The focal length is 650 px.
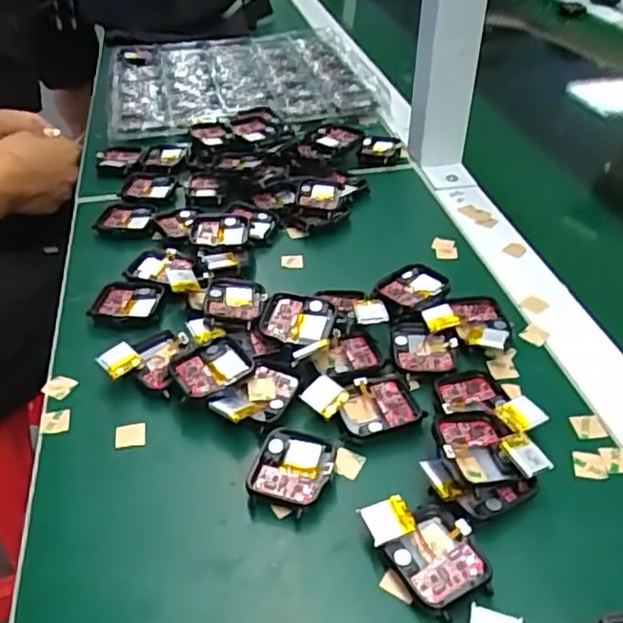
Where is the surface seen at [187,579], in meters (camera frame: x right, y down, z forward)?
(-0.055, 0.118, 0.286)

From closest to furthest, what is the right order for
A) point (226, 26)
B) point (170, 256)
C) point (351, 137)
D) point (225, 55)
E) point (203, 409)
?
point (203, 409) → point (170, 256) → point (351, 137) → point (225, 55) → point (226, 26)

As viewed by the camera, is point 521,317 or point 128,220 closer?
point 521,317

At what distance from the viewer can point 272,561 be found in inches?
11.53

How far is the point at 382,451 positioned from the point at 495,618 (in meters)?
0.104

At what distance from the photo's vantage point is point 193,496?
1.048 feet

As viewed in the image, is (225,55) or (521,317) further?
(225,55)

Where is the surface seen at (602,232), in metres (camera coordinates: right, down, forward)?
(0.726, -0.198, 1.621)

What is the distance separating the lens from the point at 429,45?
53.6 centimetres

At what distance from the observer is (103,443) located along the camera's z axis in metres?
0.348

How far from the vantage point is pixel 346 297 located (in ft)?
1.389

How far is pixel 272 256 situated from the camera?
0.485 metres

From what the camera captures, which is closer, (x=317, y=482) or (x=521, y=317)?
(x=317, y=482)

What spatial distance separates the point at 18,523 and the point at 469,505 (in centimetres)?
69.5

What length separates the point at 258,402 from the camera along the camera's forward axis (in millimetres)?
351

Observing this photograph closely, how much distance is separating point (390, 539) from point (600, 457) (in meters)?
0.125

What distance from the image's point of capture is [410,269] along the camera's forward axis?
1.417 ft

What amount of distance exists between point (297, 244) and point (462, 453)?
23.4cm

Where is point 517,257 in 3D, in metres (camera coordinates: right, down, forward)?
(0.152, -0.040, 0.478)

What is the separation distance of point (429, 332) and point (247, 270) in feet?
0.458

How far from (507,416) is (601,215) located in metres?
1.451

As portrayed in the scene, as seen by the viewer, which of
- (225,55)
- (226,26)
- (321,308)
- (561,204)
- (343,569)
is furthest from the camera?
(561,204)

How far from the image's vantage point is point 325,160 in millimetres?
570
